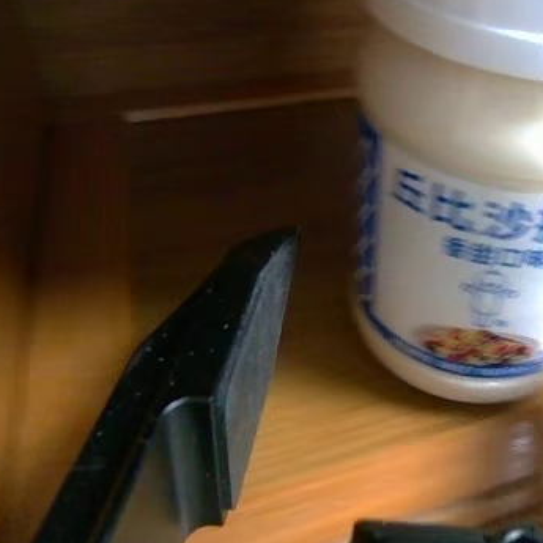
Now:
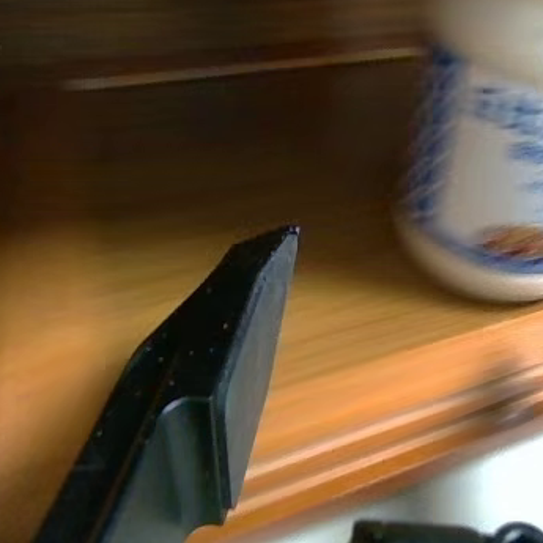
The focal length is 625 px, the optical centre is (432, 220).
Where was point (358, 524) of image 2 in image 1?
on the gripper
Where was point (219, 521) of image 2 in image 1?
on the gripper
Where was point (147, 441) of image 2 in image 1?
on the gripper
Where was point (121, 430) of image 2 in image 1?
on the gripper
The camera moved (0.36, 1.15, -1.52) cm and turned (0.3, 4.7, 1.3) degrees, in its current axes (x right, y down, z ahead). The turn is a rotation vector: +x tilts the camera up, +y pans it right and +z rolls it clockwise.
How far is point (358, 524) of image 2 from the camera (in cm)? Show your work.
Same point in image 1: it moves with the camera, so can't triangulate
Depth: about 6.2 cm
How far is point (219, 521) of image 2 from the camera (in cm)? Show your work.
Same point in image 1: it moves with the camera, so can't triangulate
Depth: about 8.0 cm
